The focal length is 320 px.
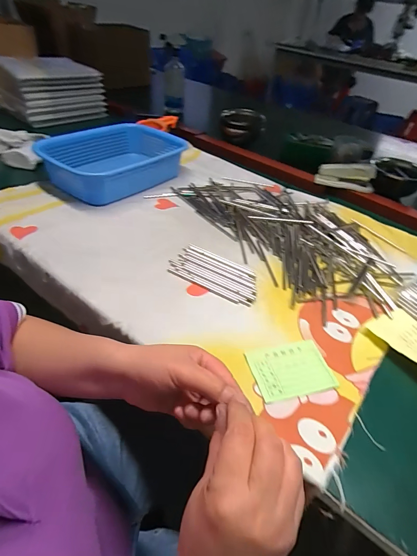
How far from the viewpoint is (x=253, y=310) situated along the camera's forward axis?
1.441 ft

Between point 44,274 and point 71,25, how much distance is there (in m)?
1.26

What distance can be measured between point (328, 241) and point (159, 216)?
31.7 centimetres

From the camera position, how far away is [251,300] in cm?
44.6

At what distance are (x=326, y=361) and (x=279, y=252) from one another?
22.1 centimetres

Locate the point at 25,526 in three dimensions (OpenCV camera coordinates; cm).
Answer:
(-12.3, 16.7, 21.2)

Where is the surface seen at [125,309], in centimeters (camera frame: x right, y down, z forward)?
(-11.1, 4.1, 41.8)

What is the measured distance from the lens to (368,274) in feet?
1.66

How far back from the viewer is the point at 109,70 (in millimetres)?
1277

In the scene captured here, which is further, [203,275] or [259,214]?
[259,214]

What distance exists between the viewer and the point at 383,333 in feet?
1.37

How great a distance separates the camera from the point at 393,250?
576 millimetres

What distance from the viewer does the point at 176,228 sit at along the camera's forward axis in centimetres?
57.6

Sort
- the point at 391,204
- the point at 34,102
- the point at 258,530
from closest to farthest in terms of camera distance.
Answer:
the point at 258,530, the point at 391,204, the point at 34,102

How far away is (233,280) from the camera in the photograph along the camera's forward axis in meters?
0.47

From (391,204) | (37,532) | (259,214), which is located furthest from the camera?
(391,204)

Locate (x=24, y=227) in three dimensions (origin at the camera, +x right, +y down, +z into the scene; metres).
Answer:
(-0.304, -0.083, 0.519)

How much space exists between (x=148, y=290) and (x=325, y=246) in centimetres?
32.3

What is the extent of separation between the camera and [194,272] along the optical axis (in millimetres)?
482

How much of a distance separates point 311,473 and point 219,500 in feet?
0.46

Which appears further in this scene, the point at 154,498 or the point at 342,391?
the point at 154,498

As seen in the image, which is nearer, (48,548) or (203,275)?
(48,548)

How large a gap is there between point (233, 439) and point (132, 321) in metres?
0.23
